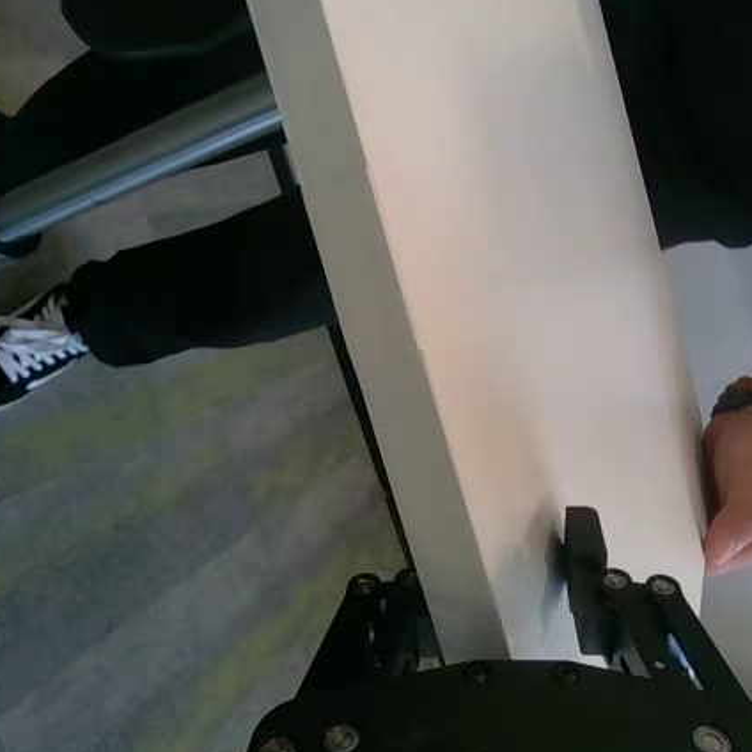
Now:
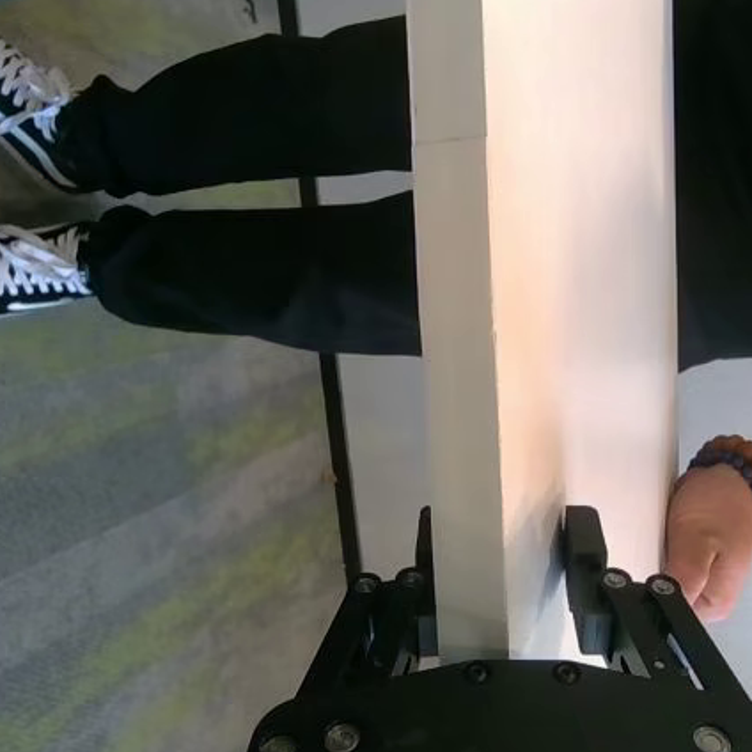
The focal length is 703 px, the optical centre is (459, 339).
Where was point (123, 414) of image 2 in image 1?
[188, 468]
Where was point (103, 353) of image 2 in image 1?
[161, 419]
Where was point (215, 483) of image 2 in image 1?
[279, 515]
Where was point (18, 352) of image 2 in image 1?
[92, 430]
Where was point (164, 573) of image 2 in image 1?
[252, 602]
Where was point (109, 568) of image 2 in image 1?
[205, 604]
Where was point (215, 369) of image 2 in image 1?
[258, 415]
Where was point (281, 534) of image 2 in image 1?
[347, 552]
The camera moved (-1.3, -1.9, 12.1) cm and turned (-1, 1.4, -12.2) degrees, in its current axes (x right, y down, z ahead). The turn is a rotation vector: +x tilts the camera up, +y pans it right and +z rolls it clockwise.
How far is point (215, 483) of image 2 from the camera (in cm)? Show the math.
Match in image 1: (279, 515)
Lens distortion: small
Corrected for the turn = (279, 515) rotated by (1, -1.4, 12.2) degrees = (229, 459)
Disparity in y = 459 - 483 = -24 px
Pixels from centre = 459 - 339 = 120 px
Depth = (focal length × move down - pixels from centre × move ahead) / disparity = (703 × (-1.9) - 120 × 12.1) / (-24) = (-1335.7 - 1452) / (-24) = -2787.7 / (-24) = 116.2 cm
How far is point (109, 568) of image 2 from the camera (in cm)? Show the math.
Match in image 1: (205, 604)
Lens distortion: small
Corrected for the turn = (205, 604) rotated by (1, -1.4, 12.2) degrees = (138, 531)
Disparity in y = 531 - 568 = -37 px
Pixels from centre = 531 - 339 = 192 px
Depth = (focal length × move down - pixels from centre × move ahead) / disparity = (703 × (-1.9) - 192 × 12.1) / (-37) = (-1335.7 - 2323.2) / (-37) = -3658.9 / (-37) = 98.9 cm
